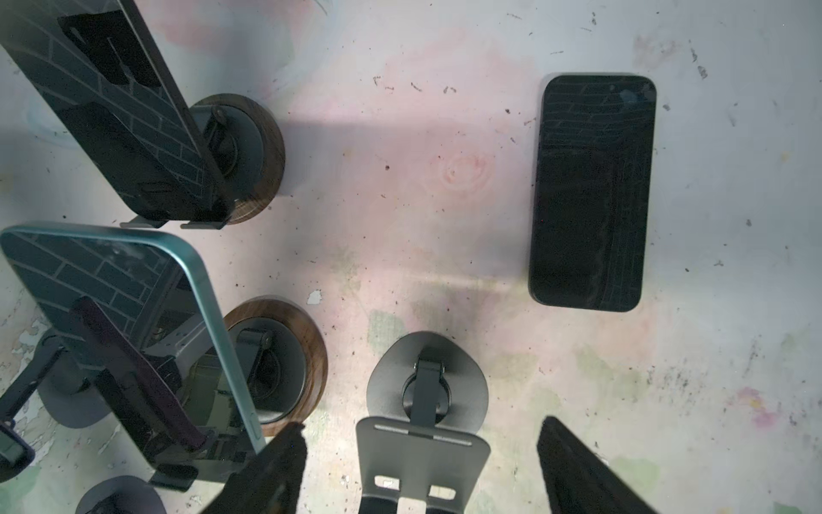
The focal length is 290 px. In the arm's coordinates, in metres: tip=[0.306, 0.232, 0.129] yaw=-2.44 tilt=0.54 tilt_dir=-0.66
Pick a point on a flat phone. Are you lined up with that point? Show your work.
Flat phone: at (591, 191)
Going straight down, the gripper lands at: (433, 353)
Offset right in the image ≈ 0.108 m
Offset up in the image ≈ 0.105 m
Image right, in the arm's axes = (cos(yaw), sin(yaw)) = (cos(-2.44), sin(-2.44)) = (-0.764, -0.645)
Image up, in the arm's axes = (-sin(yaw), cos(yaw)) = (0.645, -0.764)
Move = offset right × image right + offset up × image up = 0.108 × (-0.764, -0.645) + 0.105 × (0.645, -0.764) = (-0.015, -0.150) m
New position = tip + move = (0.306, 0.232) + (-0.015, -0.150) = (0.291, 0.082) m
Distance to move = √((-0.015)² + (-0.150)²) = 0.151 m
Lined up (within 0.02 m)? 0.151 ≥ 0.02, so no
